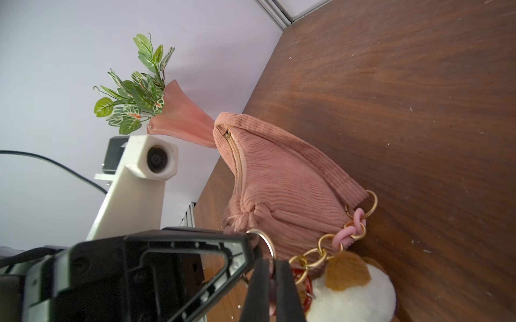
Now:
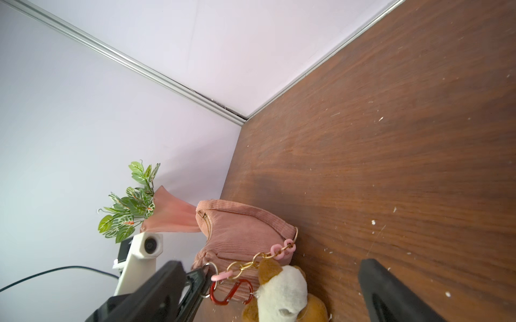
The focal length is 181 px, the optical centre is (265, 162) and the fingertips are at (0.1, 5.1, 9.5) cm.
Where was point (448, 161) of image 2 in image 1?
out of view
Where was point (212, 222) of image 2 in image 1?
[241, 147]
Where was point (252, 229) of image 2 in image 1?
[306, 172]
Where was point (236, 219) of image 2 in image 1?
[275, 151]
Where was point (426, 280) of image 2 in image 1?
out of view
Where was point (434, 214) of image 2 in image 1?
out of view
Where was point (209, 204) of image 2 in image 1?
[236, 119]
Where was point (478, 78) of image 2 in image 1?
out of view
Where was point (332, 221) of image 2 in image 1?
[446, 207]
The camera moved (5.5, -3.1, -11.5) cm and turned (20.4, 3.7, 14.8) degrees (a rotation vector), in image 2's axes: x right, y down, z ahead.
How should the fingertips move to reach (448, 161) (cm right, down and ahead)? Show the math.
Same point in image 1: out of view, so can't triangulate
Depth ≈ 17.4 cm
Right of the camera = (x - centre x) × depth / focal length = (448 - 265) × 17.4 / 181 = 17.6 cm
Down from the camera = (y - centre y) × depth / focal length = (161 - 162) × 17.4 / 181 = -0.1 cm
Offset = (right, down, depth) - fingertips = (17.6, -0.1, 17.4) - (0.1, 5.1, 9.5) = (17.5, -5.2, 7.9) cm
Between the fingers? no
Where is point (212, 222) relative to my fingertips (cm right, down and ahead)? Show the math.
Same point in image 1: (241, 147)
Lens distortion: small
Corrected for the turn = (241, 147) rotated by (-20.4, -3.7, -14.8) degrees = (233, 221)
Parallax in x = 233 - 212 = 21 px
Pixels from centre = 233 - 265 = -32 px
Depth = (focal length × move right - pixels from centre × move ahead) / parallax = (181 × 5.5 - (-32) × (-11.5)) / 21 = (995.5 - 368) / 21 = 627.5 / 21 = 29.9 cm
Right of the camera ≈ -8.8 cm
Down from the camera ≈ 9.4 cm
Offset = (right, down, depth) - fingertips = (-8.8, 9.4, 29.9) - (0.1, 5.1, 9.5) = (-8.9, 4.3, 20.4) cm
Between the fingers? no
